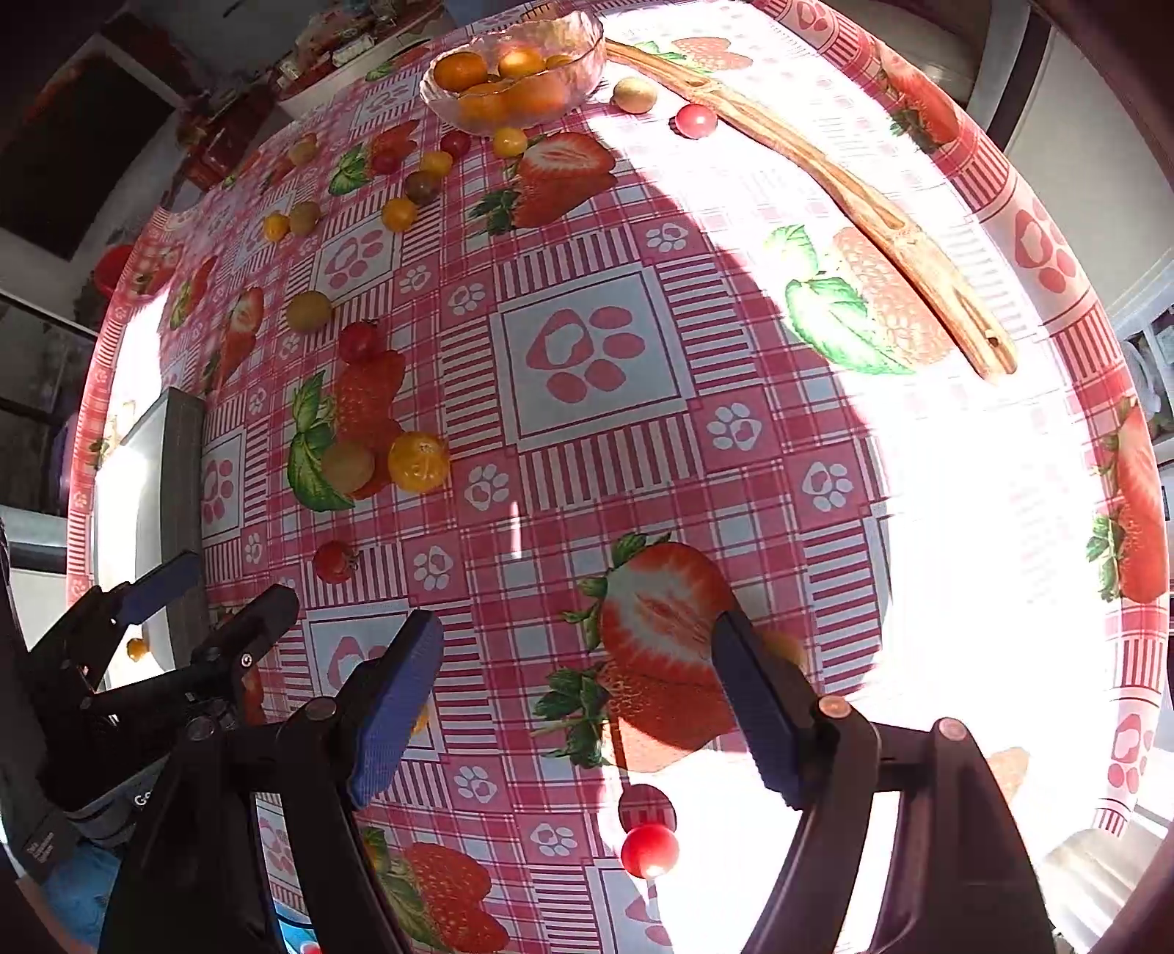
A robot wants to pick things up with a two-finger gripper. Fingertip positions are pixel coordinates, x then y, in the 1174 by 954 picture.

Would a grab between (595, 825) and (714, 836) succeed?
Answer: Yes

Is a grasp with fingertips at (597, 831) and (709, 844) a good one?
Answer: Yes

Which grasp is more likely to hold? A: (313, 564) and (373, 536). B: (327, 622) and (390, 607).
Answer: A

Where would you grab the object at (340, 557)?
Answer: [[343, 606], [346, 518]]

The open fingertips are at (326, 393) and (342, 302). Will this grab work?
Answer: No

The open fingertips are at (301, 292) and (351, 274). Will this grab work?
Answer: No

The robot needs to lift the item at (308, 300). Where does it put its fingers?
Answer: [[310, 349], [324, 291]]

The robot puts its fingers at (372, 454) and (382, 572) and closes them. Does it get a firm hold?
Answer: No

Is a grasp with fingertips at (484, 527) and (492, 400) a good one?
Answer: No

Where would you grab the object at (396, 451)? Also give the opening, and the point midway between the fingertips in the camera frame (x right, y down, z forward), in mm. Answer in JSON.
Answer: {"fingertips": [[416, 398], [444, 546]], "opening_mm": 68, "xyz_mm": [-61, -14, 181]}

